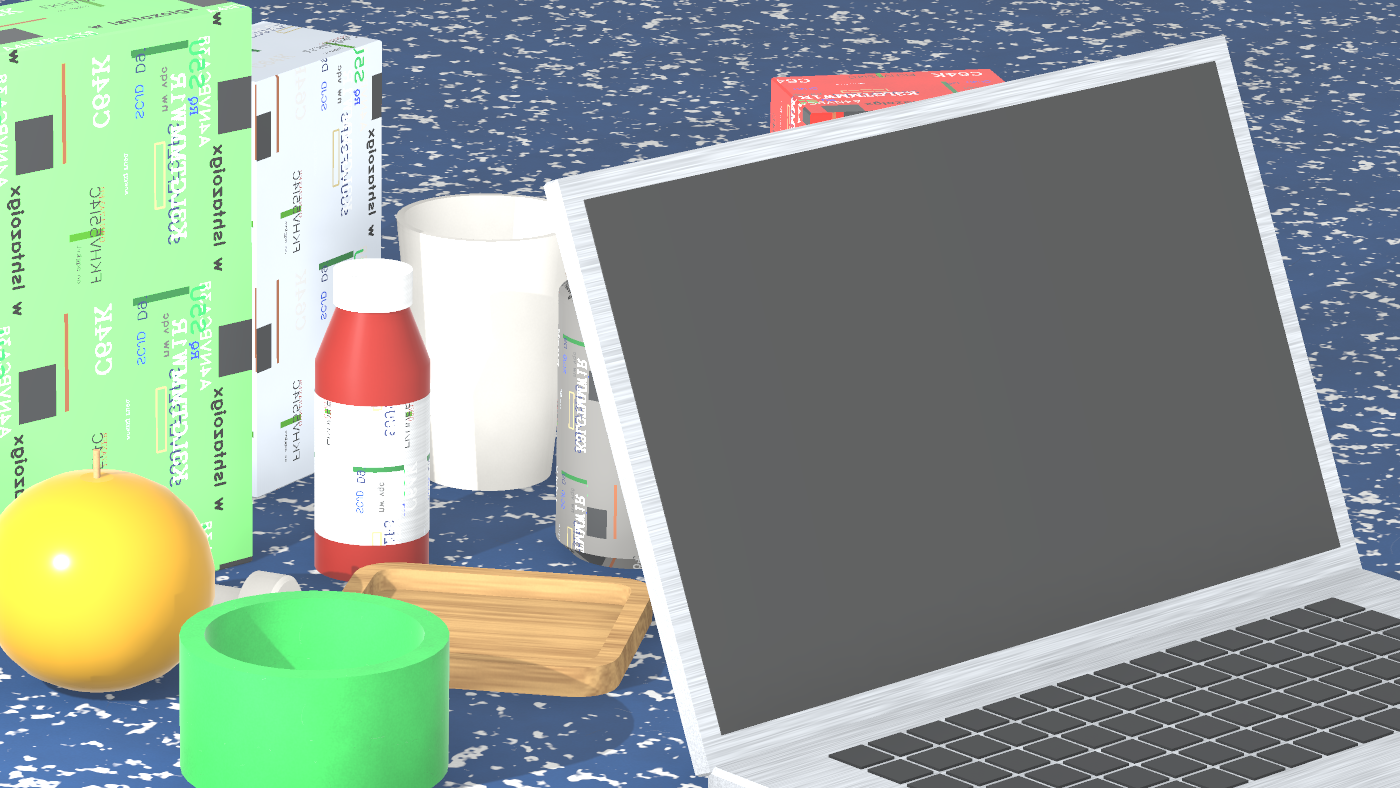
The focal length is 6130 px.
As the crow flies, the point at (381,556) to the laptop at (985,447) is 0.25 m.
Along the camera's viewing axis, the tray at (523,624) is 2.27 m out.
A string stretched from the tray at (523,624) to the bottle at (371,424) would measure 0.10 m.
From the viewpoint of this photo, the laptop at (985,447) is 2.21 m away.
Looking through the camera, the cup at (487,334) is about 2.40 m away.
distance from the point at (1370,582) to the cup at (487,334) is roughly 0.36 m
